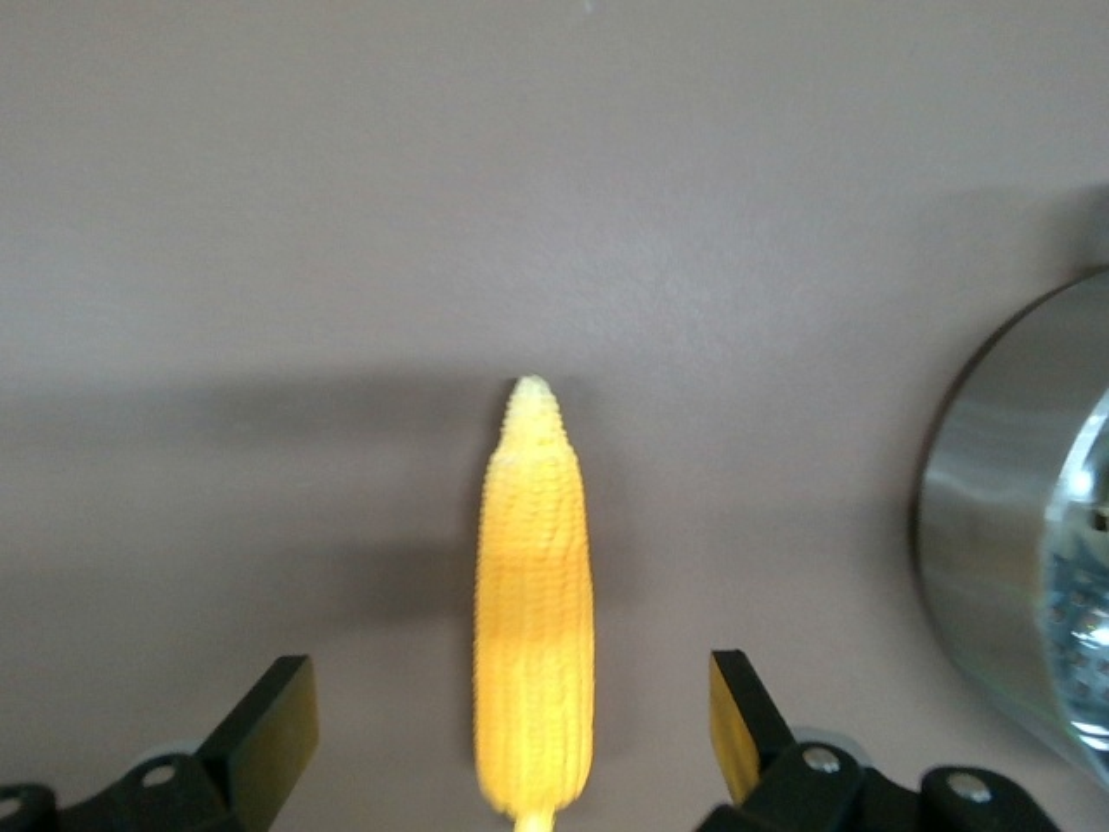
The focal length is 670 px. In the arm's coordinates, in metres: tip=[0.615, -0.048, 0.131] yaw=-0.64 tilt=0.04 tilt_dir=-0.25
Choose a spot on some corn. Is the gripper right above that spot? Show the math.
Corn: at (532, 605)
Going straight down, the gripper lands at: (519, 558)
Offset right in the picture: about 0.005 m
Offset up in the picture: about -0.018 m
Picture right, in the arm's axes = (cos(yaw), sin(yaw)) = (cos(-0.64), sin(-0.64)) = (0.802, -0.597)
Picture up, in the arm's axes = (-sin(yaw), cos(yaw)) = (0.597, 0.802)
Move = offset right * picture right + offset up * picture up = 0.005 * (0.802, -0.597) + (-0.018) * (0.597, 0.802) = (-0.007, -0.017) m
New position = tip + move = (0.615, -0.048) + (-0.007, -0.017) = (0.608, -0.065) m
Distance to move = sqrt((-0.007)^2 + (-0.017)^2) = 0.018 m
Lined up (within 0.02 m)? 0.018 < 0.02, so yes
